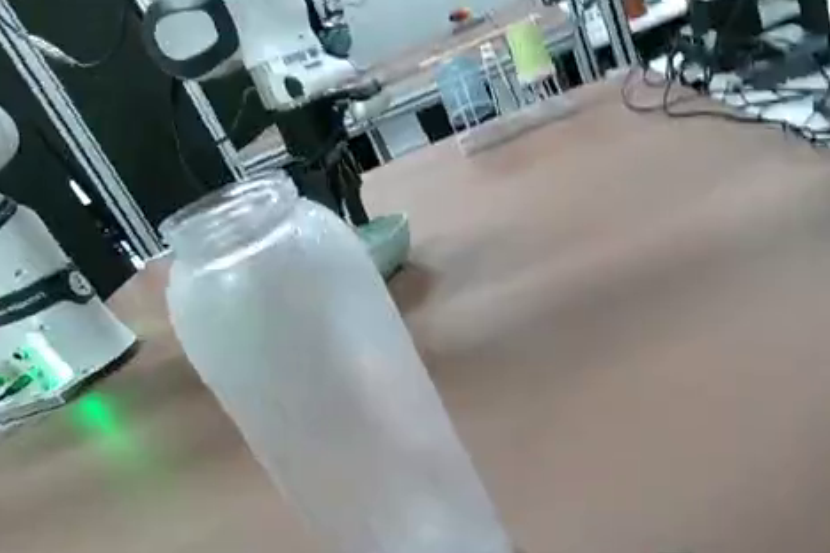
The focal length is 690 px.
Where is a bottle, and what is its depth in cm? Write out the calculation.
Pixel: (348, 405)
Edges: (258, 459), (427, 374)
Size in the image = √((427 − 258)² + (459 − 374)²) = 189 px
Physical size ≈ 8.2 cm
Depth = focal length × physical size ÷ size in the image = 690 × 8.2 ÷ 189 = 29.9 cm
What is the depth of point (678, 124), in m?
0.982
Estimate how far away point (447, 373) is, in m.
0.592
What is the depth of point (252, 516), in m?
0.508
